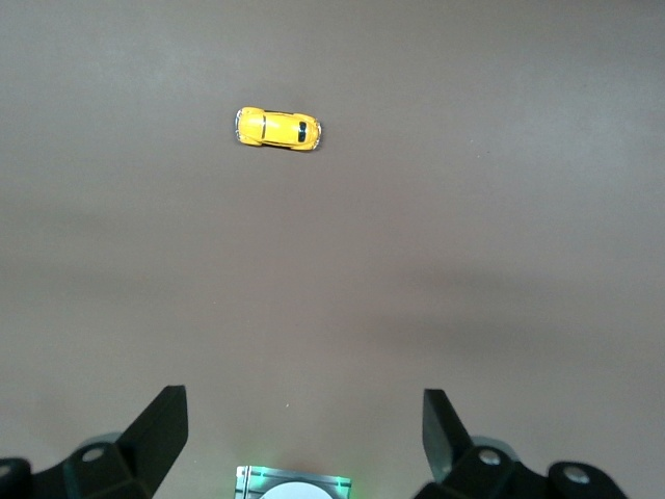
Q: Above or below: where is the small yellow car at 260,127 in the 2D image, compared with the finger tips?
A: above
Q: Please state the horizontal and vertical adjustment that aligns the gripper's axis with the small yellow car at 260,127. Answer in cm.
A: 8.2 to the left, then 17.7 up
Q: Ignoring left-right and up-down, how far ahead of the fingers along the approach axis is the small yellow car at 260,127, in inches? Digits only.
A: 14.9
